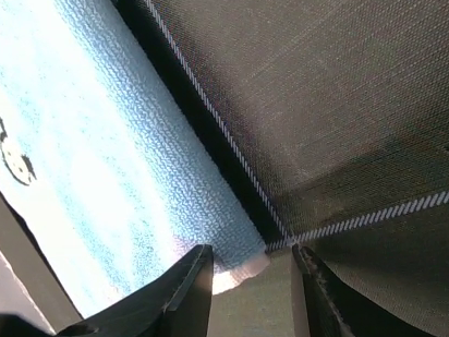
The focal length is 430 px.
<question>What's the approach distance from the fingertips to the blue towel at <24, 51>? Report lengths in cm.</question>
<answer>That'd be 10.3 cm.</answer>
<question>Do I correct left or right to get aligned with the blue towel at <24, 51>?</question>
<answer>Left, as far as I can tell.</answer>
